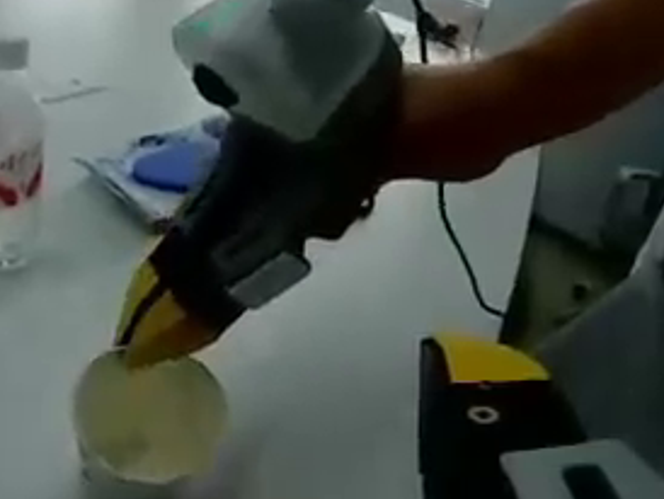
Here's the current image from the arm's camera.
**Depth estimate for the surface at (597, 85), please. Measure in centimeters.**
20.4 cm

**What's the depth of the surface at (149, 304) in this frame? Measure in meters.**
0.225 m

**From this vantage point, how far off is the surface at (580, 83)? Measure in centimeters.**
20.4 cm

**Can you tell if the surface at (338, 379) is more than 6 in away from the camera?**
yes

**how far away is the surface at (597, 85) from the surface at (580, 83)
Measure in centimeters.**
1.0 cm

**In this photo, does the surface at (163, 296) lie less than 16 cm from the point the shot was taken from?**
no

